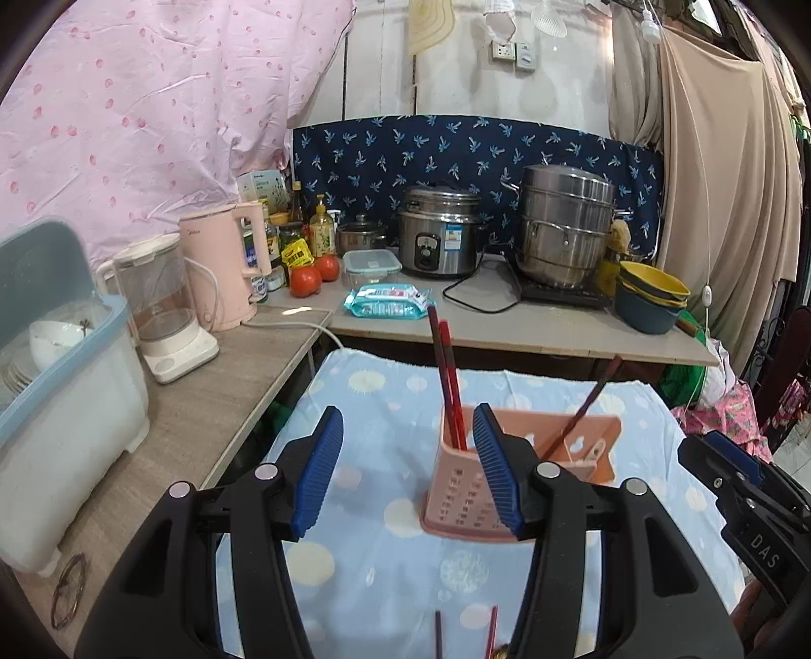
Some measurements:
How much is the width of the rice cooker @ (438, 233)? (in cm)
23.5 centimeters.

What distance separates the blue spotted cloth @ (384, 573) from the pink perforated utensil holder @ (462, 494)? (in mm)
122 millimeters.

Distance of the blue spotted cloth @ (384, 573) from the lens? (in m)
0.243 meters.

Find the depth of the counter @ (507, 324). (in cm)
68.4 centimeters.

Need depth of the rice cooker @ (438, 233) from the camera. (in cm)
82.8 centimeters.

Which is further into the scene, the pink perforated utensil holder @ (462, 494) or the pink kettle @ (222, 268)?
The pink kettle.

